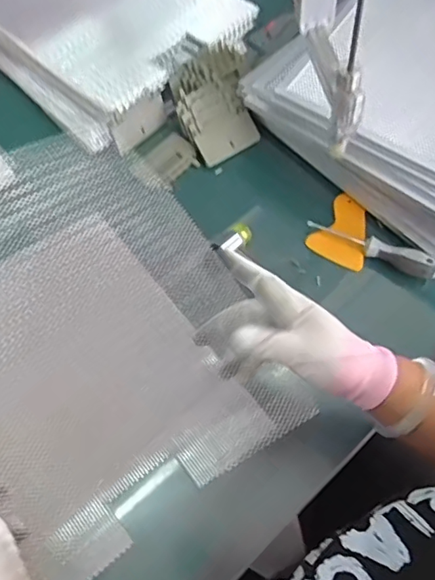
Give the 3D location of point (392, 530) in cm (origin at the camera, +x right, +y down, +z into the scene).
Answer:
(11.0, 15.2, 32.4)

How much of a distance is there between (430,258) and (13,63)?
0.583m

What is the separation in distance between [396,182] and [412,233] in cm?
7.5

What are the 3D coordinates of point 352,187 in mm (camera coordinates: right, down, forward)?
(162, -122, 645)

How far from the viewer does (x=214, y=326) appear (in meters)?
0.450

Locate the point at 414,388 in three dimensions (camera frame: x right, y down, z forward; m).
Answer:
(0.166, 0.084, 0.442)

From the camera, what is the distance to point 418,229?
61.6 centimetres

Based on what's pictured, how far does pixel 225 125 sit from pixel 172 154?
78 millimetres

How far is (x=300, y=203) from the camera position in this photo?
73.3cm

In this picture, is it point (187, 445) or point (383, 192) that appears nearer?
point (187, 445)

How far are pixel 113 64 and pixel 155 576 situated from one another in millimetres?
651

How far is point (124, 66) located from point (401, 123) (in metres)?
0.444

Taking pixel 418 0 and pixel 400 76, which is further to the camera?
pixel 400 76

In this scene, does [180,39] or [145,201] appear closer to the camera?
[145,201]

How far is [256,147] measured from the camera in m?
0.720

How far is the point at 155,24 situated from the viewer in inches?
29.36

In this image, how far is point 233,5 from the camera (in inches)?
28.52

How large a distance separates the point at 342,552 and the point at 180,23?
2.219ft

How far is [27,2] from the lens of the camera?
0.764 meters

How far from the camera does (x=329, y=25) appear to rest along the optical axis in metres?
0.295

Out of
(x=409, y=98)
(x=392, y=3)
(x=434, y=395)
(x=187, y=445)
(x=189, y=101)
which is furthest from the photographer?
(x=409, y=98)

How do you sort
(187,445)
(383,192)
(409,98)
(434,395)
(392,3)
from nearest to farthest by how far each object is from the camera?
(434,395) → (187,445) → (383,192) → (392,3) → (409,98)

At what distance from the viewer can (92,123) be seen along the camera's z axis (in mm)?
658
